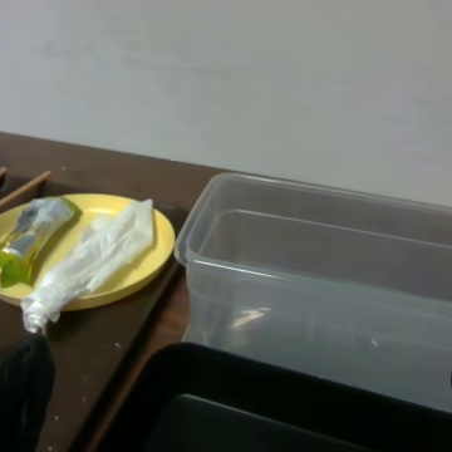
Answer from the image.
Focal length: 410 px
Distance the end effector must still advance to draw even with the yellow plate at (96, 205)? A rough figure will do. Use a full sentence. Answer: Measured along the approach axis, the fingertips are short of the yellow plate at (96, 205) by 36 cm.
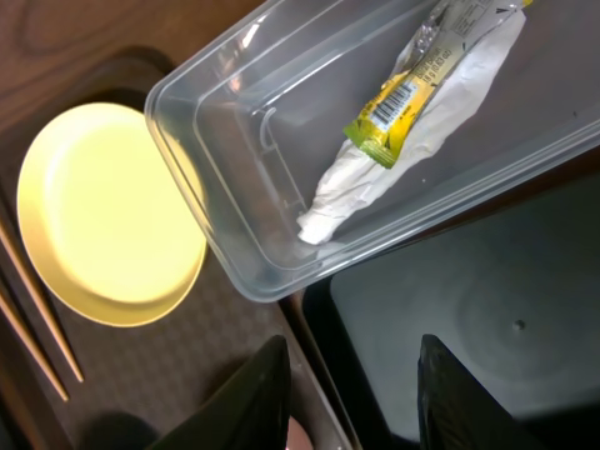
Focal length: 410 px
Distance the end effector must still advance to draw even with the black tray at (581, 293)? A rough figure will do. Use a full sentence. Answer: Measured along the approach axis, the fingertips are short of the black tray at (581, 293) by 16 cm.
